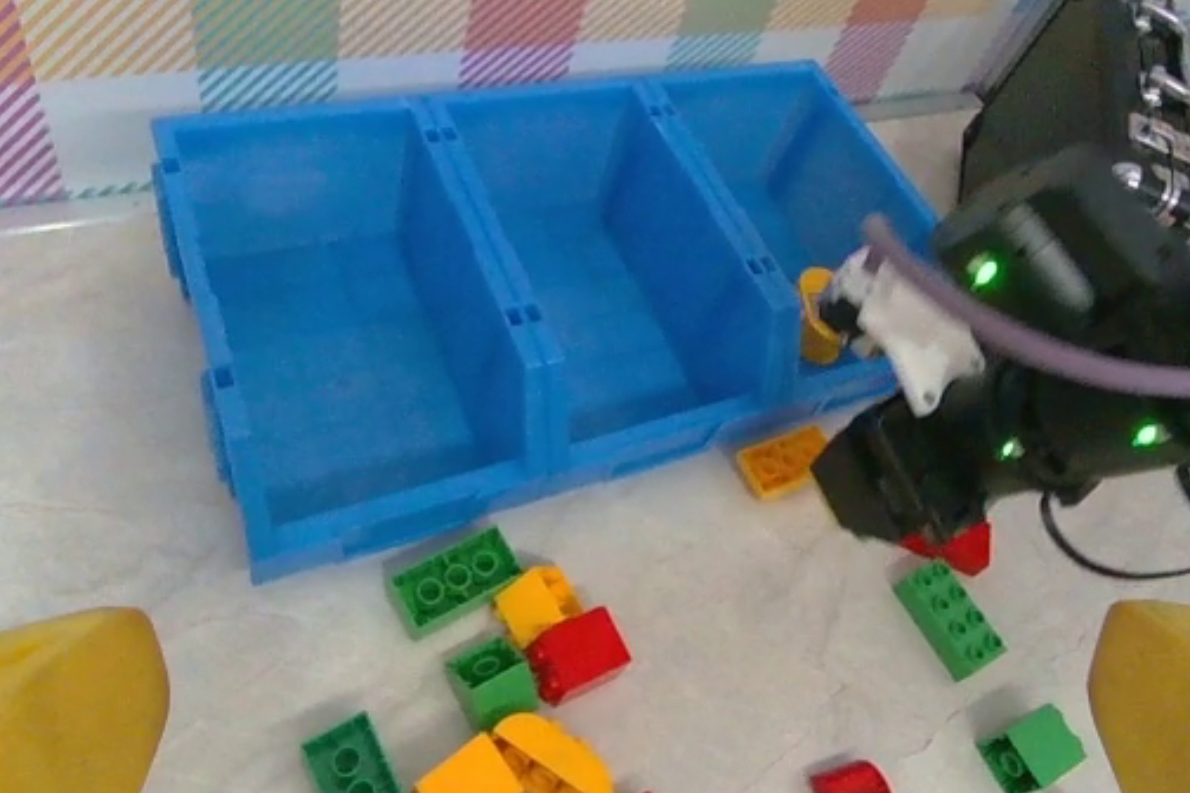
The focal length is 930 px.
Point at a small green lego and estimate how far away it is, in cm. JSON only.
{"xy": [931, 595], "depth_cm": 55.1}
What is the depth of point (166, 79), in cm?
56.8
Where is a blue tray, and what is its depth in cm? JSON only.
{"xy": [475, 303], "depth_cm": 51.1}
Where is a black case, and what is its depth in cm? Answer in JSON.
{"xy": [1106, 79], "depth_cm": 60.4}
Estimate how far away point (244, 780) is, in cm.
41.9
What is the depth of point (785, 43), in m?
0.796
